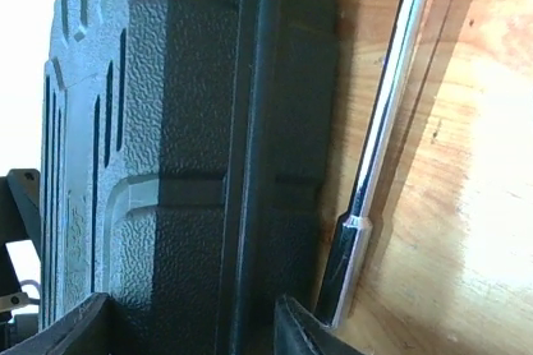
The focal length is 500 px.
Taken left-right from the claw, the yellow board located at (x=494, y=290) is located 0.067m right.
